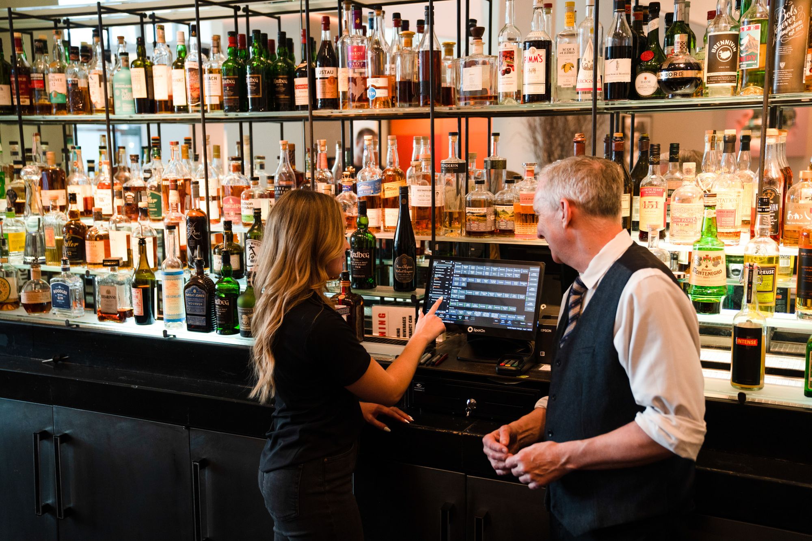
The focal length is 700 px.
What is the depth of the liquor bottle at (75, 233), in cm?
319.5
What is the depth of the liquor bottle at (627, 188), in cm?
232.6
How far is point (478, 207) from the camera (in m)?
2.518
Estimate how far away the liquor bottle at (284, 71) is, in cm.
285.4
